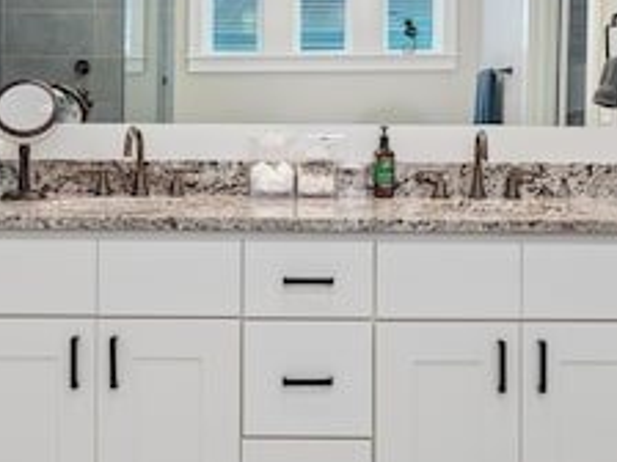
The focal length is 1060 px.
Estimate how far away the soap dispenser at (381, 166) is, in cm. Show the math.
Edge pixels: (383, 126), (383, 198)
Actual size ~ 19.7 cm
Size in pixels = 198 - 126 = 72 px
Depth = focal length * actual size / size in pixels = 1060 * 19.7 / 72 = 290.0 cm
